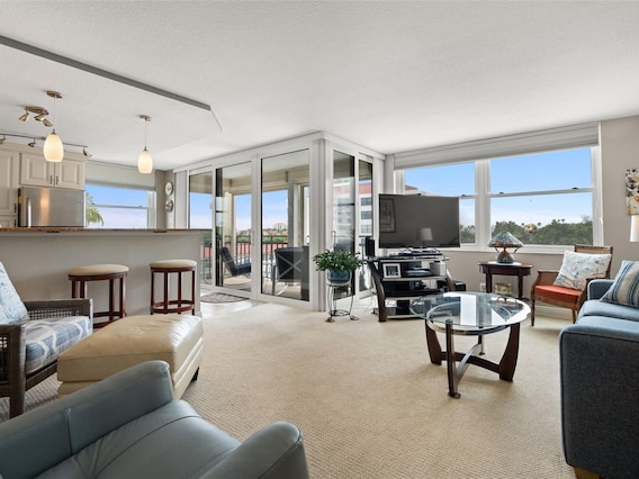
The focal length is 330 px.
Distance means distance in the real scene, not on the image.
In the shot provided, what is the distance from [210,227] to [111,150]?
1.90 m

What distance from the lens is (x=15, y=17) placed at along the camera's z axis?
2.01 m

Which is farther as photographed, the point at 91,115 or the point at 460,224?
the point at 460,224

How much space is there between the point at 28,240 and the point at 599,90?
529 cm

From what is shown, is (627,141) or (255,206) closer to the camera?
(627,141)

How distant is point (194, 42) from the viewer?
2.28m

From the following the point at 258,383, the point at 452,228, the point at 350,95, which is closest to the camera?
the point at 258,383

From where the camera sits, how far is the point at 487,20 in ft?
6.76

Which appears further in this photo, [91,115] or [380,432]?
[91,115]

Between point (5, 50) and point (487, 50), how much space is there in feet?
10.9

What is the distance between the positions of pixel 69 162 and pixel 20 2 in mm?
3543

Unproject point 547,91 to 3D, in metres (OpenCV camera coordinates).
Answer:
(2.12, -1.37, 3.06)

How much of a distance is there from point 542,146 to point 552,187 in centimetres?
54

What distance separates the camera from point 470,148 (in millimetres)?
4727

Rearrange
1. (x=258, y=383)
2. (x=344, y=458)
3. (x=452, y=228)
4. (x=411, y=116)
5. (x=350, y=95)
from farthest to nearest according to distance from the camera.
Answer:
1. (x=452, y=228)
2. (x=411, y=116)
3. (x=350, y=95)
4. (x=258, y=383)
5. (x=344, y=458)

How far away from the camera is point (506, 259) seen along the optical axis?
162 inches

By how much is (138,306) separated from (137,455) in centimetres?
310

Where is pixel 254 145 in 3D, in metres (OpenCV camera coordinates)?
(-0.98, -1.43, 5.07)

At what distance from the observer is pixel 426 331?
8.28 feet

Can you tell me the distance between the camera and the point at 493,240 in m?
4.14

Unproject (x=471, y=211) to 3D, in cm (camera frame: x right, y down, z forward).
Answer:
(225, -40, 488)

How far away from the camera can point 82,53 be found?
7.89 ft

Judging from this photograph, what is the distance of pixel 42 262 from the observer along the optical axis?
2985mm
